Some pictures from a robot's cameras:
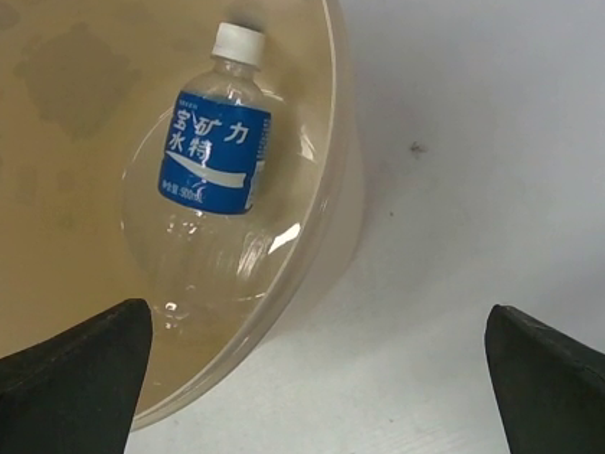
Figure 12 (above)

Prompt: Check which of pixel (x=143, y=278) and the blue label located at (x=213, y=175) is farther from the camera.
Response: pixel (x=143, y=278)

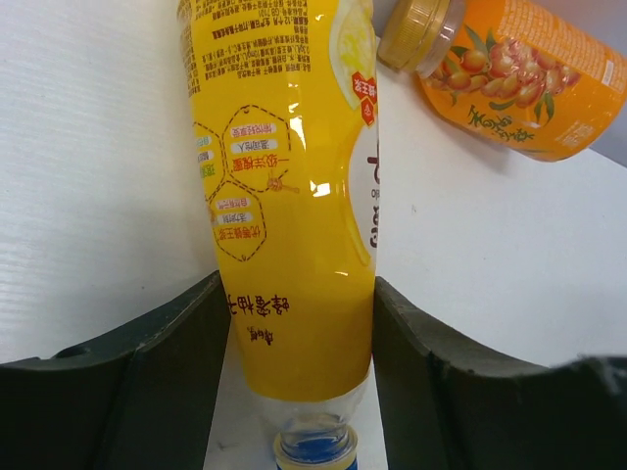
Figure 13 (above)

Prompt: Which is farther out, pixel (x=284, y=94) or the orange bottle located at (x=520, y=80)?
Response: orange bottle located at (x=520, y=80)

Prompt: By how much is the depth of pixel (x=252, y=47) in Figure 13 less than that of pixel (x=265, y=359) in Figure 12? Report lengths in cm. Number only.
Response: 32

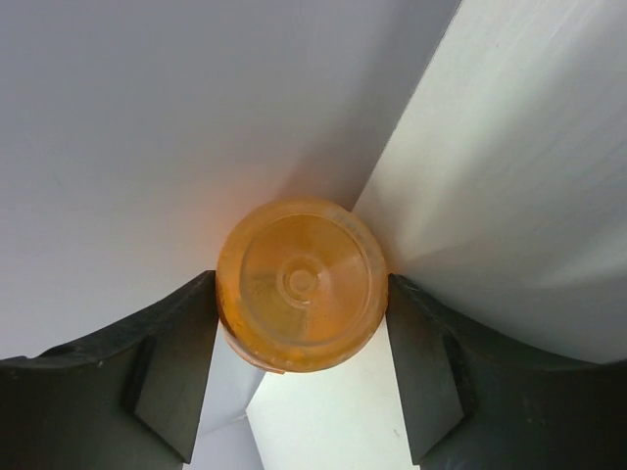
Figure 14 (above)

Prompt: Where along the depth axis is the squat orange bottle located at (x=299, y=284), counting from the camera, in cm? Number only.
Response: 14

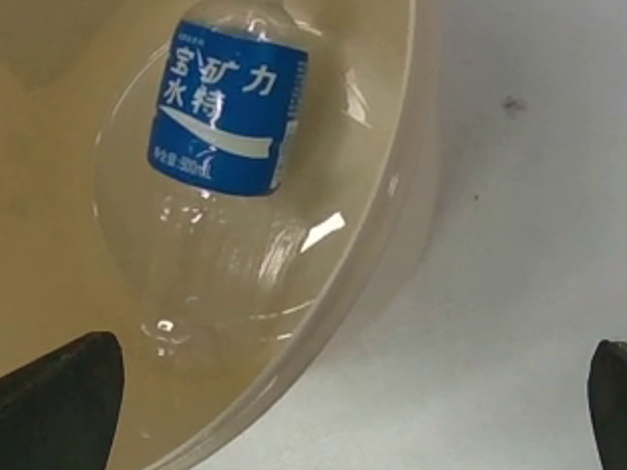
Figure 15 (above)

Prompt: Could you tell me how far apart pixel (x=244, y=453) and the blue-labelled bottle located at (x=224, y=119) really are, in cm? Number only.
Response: 18

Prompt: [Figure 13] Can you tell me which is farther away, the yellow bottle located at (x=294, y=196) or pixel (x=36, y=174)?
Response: pixel (x=36, y=174)

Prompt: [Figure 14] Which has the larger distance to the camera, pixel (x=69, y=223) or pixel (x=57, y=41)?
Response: pixel (x=69, y=223)

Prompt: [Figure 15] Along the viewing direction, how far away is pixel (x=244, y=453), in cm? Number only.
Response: 42

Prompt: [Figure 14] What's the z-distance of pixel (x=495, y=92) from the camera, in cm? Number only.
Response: 8

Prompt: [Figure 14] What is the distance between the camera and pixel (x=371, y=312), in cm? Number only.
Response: 13

